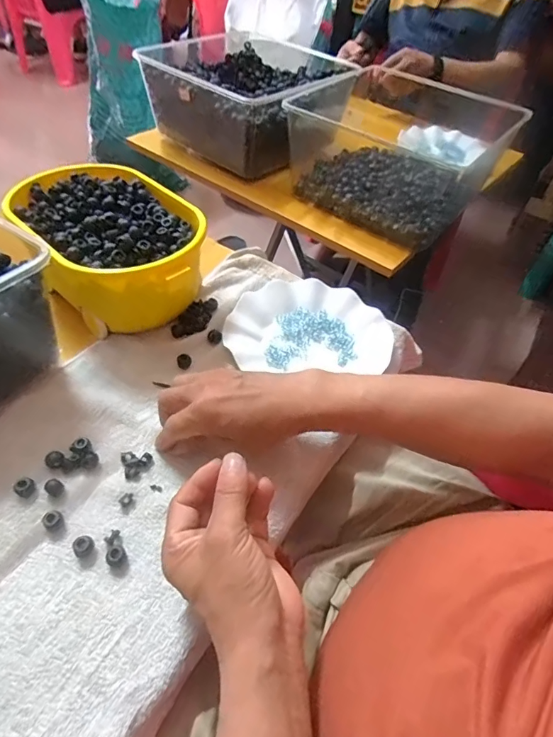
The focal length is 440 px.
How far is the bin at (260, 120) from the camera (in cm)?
81.4
